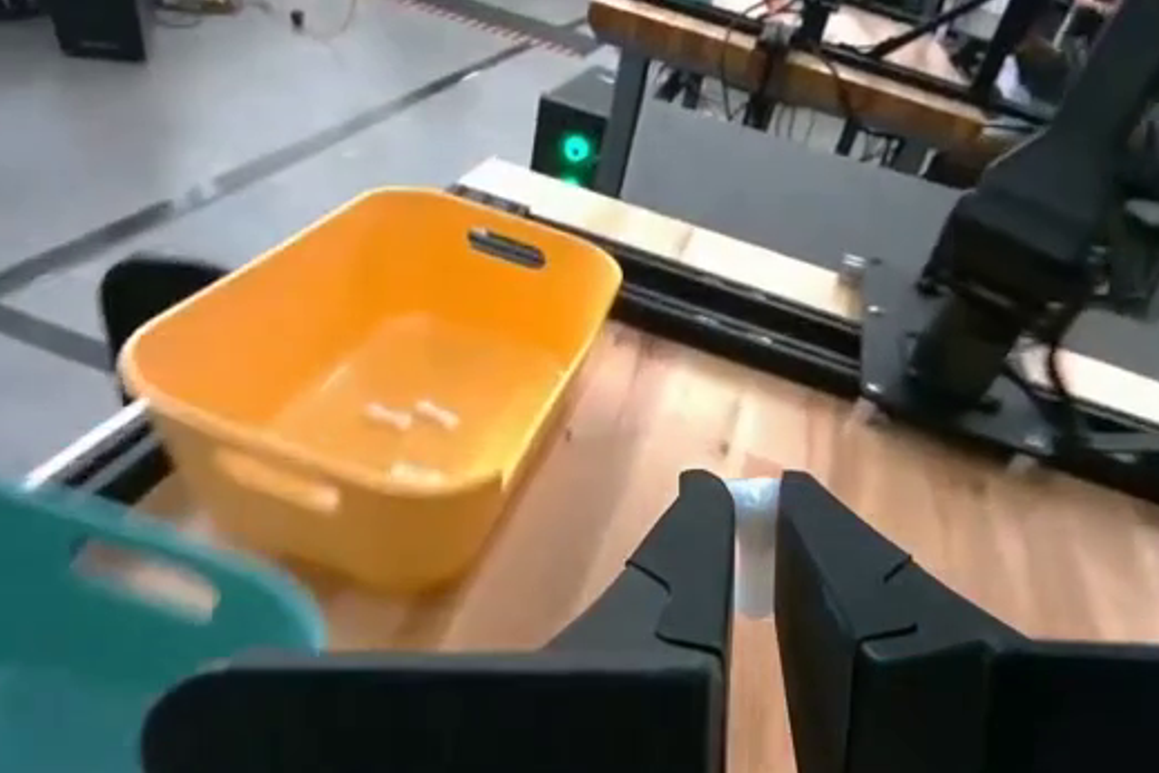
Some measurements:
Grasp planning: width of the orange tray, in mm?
I'd put it at 146 millimeters.
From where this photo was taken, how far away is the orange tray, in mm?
Roughly 376 millimeters from the viewpoint.
